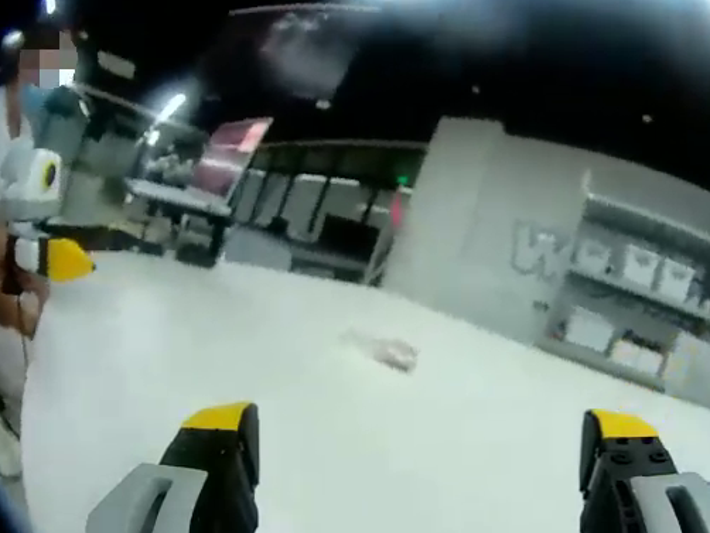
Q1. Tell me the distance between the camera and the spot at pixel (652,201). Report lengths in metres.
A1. 1.95m.

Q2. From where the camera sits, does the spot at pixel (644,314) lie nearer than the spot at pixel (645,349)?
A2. No.

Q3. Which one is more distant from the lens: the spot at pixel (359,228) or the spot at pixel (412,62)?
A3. The spot at pixel (359,228).

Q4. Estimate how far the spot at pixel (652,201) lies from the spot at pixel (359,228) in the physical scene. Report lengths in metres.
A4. 3.47m.

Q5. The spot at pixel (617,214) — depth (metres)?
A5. 1.81m.

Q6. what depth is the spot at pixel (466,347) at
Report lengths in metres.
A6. 0.69m.

